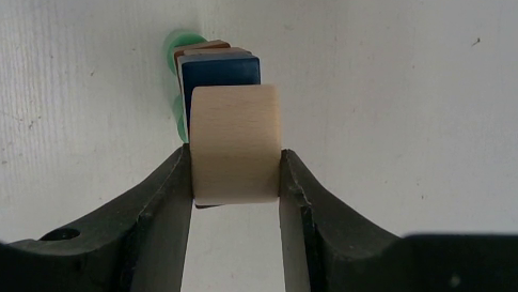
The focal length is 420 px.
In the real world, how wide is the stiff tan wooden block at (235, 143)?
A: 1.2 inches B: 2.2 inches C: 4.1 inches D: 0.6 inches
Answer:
A
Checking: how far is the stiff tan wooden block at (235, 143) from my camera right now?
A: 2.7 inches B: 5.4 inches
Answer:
B
